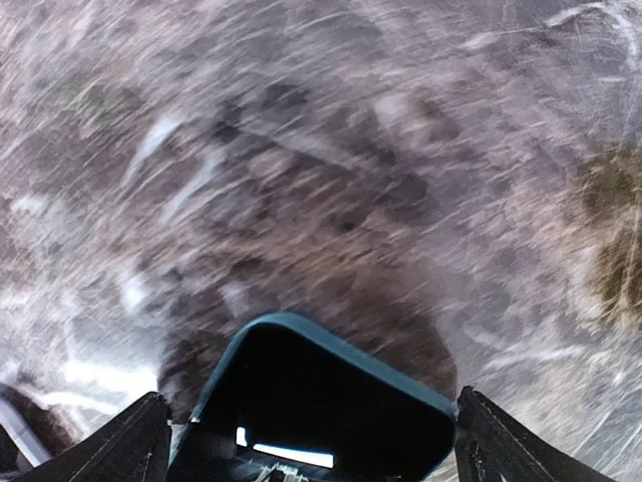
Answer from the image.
Judging from the image, how far is pixel (138, 435) from pixel (474, 257), in centimetres? Digits only. Answer: 10.7
Can you tell how far pixel (369, 466) is from the camera, in centimetres? Digits only. Answer: 9.7
If I'm looking through this camera, how far away is pixel (93, 222), in centimetres? Digits only. Answer: 8.6
Is the camera more than 11 cm away from pixel (138, 435)? Answer: No.
What is the true 3D distance from pixel (369, 466) to pixel (463, 328), in centimetres? Digits only. Answer: 5.5
please estimate depth for pixel (19, 249)
I need it in centimetres. Digits only. Answer: 8.6
Checking: how far is pixel (93, 222) from pixel (519, 188), in centimetres? Digits only. Answer: 12.6
